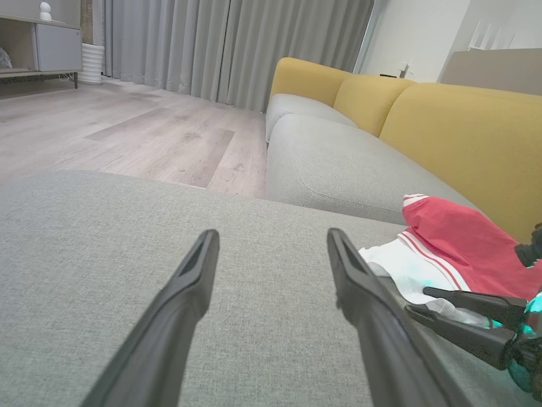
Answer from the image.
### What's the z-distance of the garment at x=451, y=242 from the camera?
0.329 meters

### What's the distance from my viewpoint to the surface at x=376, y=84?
1.805 meters

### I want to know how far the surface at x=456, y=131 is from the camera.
0.994 meters

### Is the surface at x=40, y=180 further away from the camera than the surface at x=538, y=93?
no

